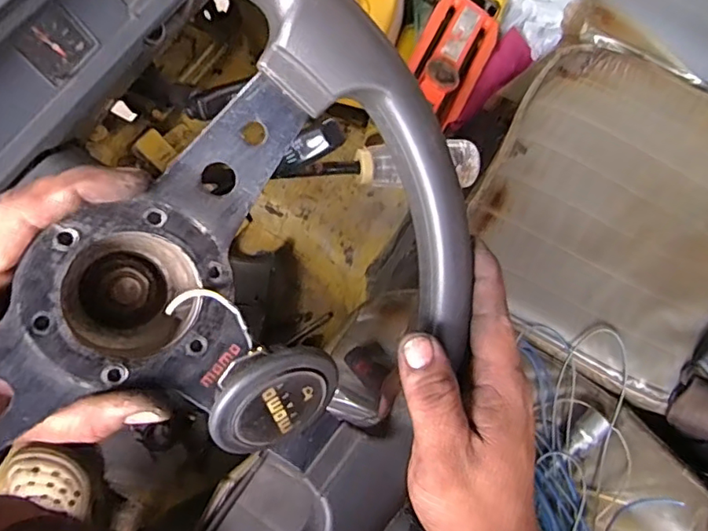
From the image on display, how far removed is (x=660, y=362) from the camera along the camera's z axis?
54.6 cm

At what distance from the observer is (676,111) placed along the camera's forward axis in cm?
59.6

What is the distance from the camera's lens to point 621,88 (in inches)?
24.04

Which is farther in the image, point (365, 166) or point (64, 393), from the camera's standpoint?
point (365, 166)

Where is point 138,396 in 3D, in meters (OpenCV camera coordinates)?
(-0.090, 0.056, 0.243)

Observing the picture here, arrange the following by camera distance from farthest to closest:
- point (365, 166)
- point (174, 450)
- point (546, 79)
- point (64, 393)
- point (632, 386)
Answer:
point (174, 450)
point (546, 79)
point (632, 386)
point (365, 166)
point (64, 393)

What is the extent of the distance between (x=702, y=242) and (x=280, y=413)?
0.542 m

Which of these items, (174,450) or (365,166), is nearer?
(365,166)

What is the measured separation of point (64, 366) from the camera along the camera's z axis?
238mm

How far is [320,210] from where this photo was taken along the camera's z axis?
3.333ft

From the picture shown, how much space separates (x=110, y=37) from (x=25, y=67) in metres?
0.072

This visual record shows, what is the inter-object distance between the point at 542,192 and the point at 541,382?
21.1 centimetres

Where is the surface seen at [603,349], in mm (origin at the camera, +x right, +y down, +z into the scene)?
(266, 89, 549)

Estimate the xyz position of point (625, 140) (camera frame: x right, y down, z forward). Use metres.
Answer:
(0.309, -0.141, 0.591)

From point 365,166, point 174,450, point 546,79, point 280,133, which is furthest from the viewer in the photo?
point 174,450

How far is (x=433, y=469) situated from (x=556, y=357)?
0.361m

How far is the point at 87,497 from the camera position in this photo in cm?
89.5

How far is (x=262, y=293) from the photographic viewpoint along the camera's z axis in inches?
37.70

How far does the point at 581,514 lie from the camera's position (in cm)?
51.6

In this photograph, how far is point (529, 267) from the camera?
1.884 feet

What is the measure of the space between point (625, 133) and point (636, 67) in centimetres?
9.5

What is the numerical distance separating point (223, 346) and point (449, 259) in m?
0.123
